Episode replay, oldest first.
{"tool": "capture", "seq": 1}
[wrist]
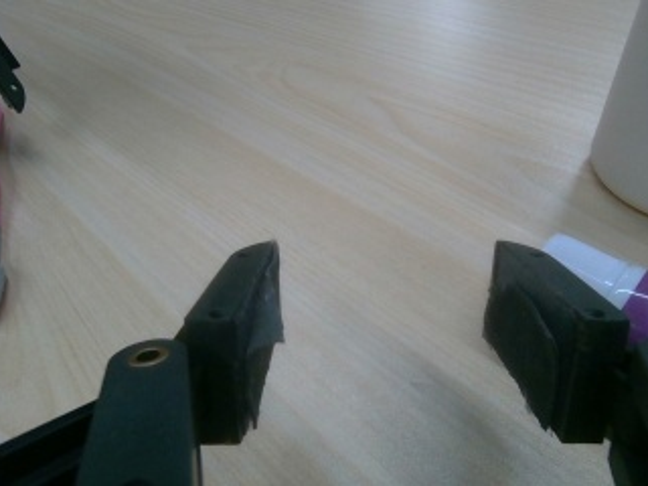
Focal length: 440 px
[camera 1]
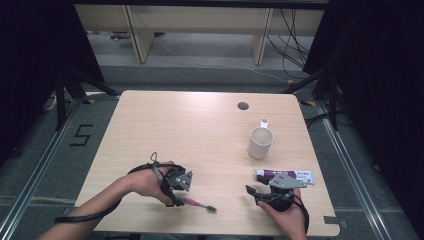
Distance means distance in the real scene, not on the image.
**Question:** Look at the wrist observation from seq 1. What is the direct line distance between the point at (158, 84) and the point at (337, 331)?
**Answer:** Looks like 21.3 cm.

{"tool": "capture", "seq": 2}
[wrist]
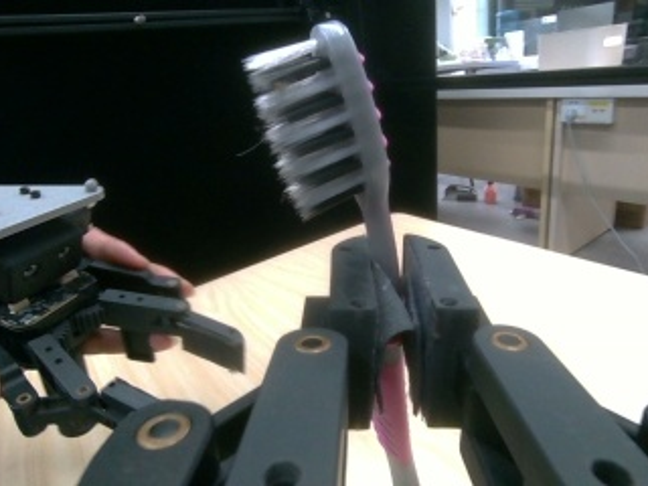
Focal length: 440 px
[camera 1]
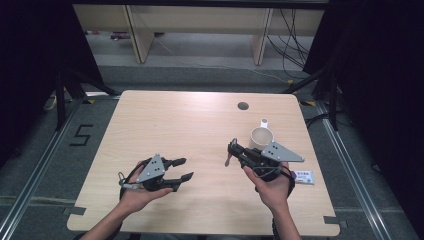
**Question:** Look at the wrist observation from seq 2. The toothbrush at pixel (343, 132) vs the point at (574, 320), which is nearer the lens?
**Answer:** The toothbrush at pixel (343, 132), by the look of it.

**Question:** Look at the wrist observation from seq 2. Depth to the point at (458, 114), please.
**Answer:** The camera is 189.8 cm from the point at (458, 114).

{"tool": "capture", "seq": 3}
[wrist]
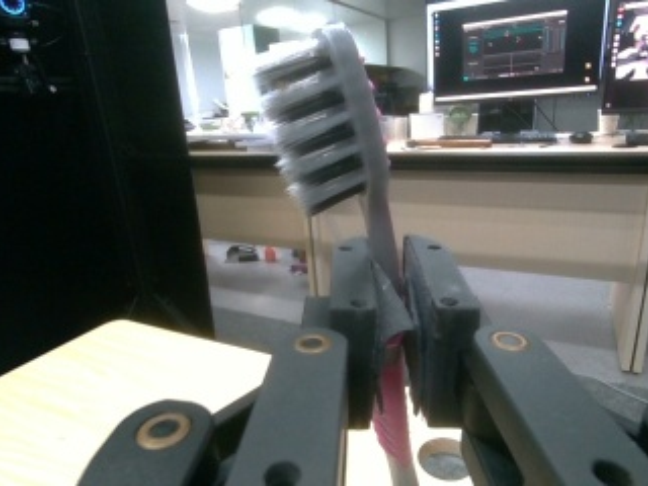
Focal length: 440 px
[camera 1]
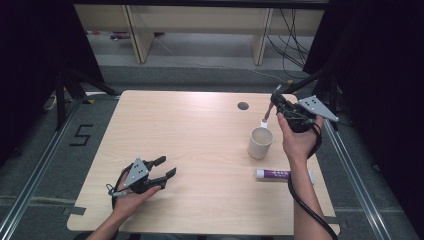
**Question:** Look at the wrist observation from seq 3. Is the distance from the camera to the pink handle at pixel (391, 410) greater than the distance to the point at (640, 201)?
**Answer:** no

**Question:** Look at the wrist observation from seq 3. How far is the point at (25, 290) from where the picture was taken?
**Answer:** The camera is 134.8 cm from the point at (25, 290).

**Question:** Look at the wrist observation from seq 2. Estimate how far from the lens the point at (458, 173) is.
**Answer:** About 200.7 cm.

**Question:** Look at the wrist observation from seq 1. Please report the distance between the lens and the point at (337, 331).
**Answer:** Somewhere near 14.1 cm.

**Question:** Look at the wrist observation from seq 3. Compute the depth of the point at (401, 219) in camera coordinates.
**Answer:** The depth is 165.0 cm.

